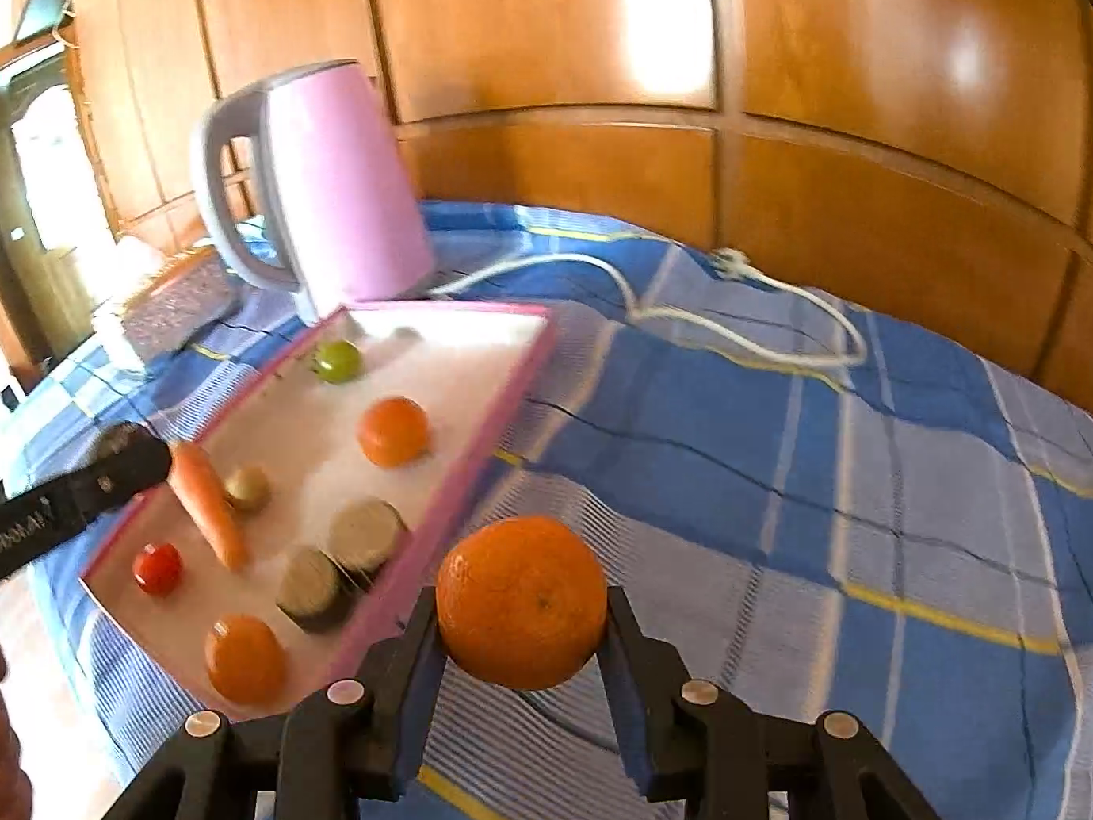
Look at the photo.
1. Ignore everything else; how wide is the orange @ x=520, y=593?
~1.4 inches
2. I'd like the distance from the camera to the orange @ x=520, y=593.
~3.7 inches
3. How far is the carrot @ x=194, y=478 away from the pink kettle @ x=330, y=178?
~9.8 inches
